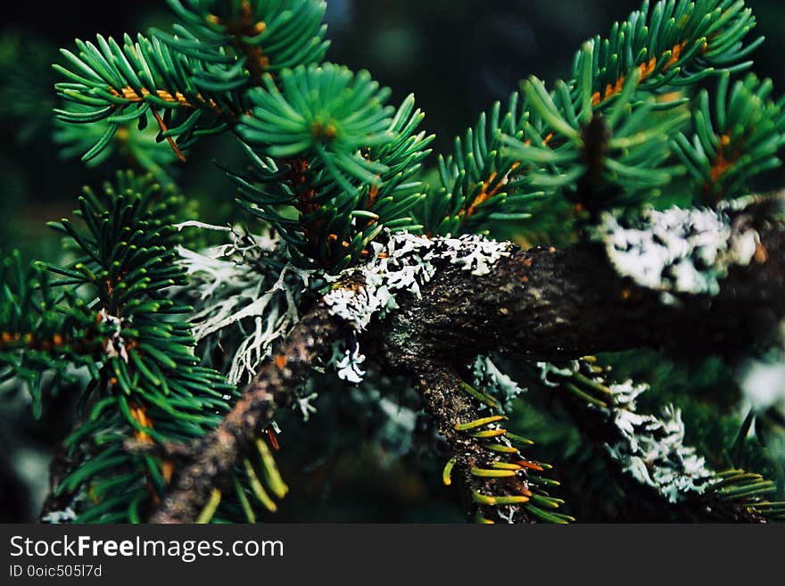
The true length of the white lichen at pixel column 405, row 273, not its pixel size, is 3.9 centimeters.
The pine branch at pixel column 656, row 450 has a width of 2.1 centimeters.
